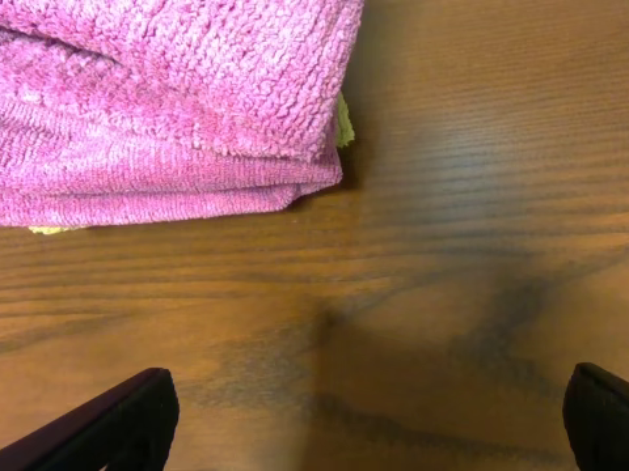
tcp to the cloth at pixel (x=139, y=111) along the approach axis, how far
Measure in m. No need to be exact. Approx. 0.07 metres
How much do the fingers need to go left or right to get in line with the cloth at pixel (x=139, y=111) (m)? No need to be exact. 0.07 metres to the left
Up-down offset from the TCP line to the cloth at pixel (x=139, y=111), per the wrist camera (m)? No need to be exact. 0.05 metres up
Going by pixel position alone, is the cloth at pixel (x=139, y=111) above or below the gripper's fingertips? Above
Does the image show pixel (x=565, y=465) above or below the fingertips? Below
